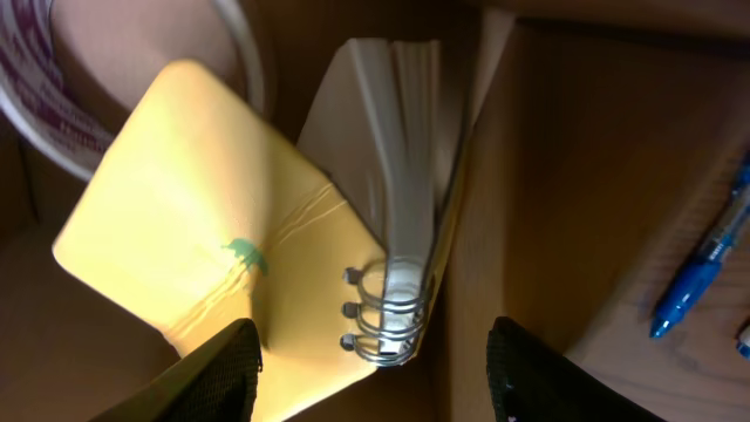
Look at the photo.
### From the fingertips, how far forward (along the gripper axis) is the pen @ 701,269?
About 8.7 centimetres.

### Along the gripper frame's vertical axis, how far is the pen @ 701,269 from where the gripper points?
Down: 3.3 centimetres.

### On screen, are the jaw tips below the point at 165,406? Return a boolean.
False.

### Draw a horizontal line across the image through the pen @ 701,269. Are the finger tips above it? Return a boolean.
False.

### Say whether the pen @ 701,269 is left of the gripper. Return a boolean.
False

